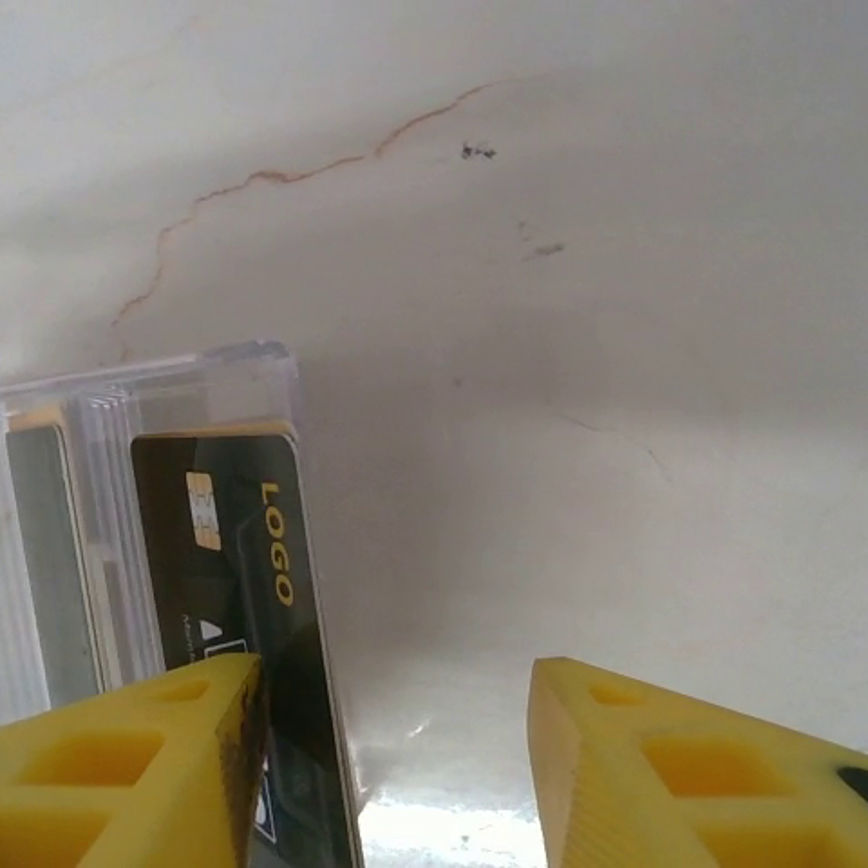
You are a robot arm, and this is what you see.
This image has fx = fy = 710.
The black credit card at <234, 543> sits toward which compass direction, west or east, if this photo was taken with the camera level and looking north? west
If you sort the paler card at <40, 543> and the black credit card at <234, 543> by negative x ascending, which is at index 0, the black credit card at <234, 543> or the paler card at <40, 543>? the black credit card
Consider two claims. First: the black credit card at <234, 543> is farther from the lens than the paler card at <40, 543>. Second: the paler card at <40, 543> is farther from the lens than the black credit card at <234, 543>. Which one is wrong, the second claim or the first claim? the first claim
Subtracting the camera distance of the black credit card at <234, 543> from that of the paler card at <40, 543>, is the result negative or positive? positive
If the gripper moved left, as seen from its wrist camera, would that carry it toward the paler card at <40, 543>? yes
